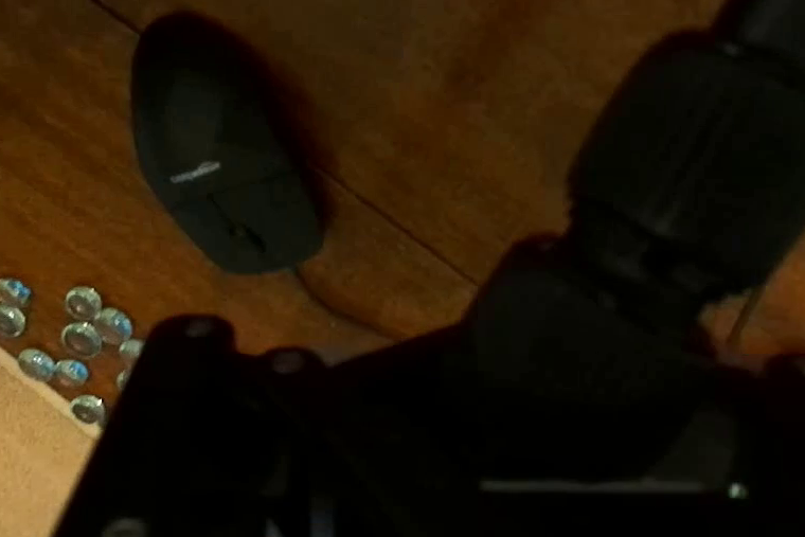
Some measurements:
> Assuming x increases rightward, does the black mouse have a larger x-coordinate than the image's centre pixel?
no
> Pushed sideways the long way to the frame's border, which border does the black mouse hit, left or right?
right
